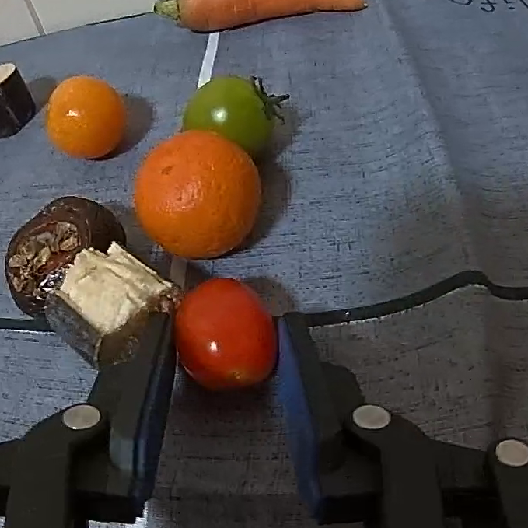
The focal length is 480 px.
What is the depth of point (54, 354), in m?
0.140
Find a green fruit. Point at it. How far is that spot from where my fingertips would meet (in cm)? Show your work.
Where the fingertips would meet: at (229, 330), depth ≈ 12.9 cm
Green fruit: at (232, 106), depth ≈ 15.6 cm
Ahead = object depth - fingertip depth = 15.6 - 12.9 = 2.7 cm
Right of the fingertips ≈ 0.1 cm
Down from the fingertips ≈ -6.7 cm
Straight-line distance = √(ahead² + right² + down²) = √(2.7² + 0.1² + (-6.7)²) = 7.2 cm
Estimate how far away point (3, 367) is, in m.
0.139
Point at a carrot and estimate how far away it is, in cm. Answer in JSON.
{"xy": [228, 1], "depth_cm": 23.2}
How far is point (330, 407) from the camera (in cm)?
7.9
